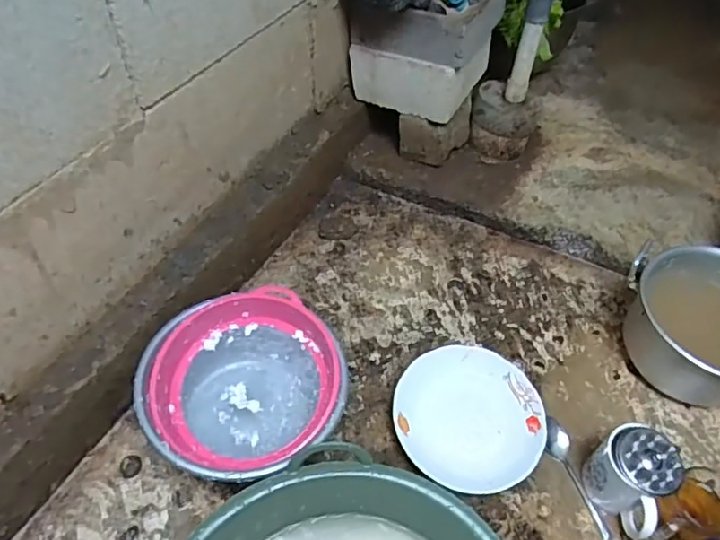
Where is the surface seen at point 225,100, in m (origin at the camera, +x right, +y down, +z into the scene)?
(-0.168, -0.213, 0.702)

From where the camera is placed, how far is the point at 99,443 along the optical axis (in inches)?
27.30

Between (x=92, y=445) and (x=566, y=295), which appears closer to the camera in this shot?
(x=92, y=445)

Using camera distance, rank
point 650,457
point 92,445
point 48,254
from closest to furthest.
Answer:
point 48,254 → point 650,457 → point 92,445

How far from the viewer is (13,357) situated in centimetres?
56.7

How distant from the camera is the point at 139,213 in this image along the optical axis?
25.40 inches

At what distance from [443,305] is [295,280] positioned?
234 mm

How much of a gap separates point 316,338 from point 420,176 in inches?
15.75

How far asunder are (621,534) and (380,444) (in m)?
0.309

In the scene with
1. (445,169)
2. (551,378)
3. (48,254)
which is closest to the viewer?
(48,254)

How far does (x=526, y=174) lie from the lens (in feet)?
3.297

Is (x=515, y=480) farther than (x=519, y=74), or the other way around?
(x=519, y=74)

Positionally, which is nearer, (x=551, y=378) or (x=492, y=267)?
(x=551, y=378)

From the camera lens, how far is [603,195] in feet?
3.202

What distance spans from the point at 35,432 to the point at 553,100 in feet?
3.523

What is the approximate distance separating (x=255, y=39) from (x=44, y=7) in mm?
294

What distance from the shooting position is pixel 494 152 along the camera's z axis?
1006mm

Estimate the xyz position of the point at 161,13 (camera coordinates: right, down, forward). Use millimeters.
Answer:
(-196, -254, 559)

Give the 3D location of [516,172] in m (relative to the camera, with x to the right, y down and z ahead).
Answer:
(0.290, -0.179, 1.009)

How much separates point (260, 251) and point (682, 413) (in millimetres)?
653

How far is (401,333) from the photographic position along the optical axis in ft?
2.690

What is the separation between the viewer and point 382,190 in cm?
99.4

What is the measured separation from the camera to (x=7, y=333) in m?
0.547
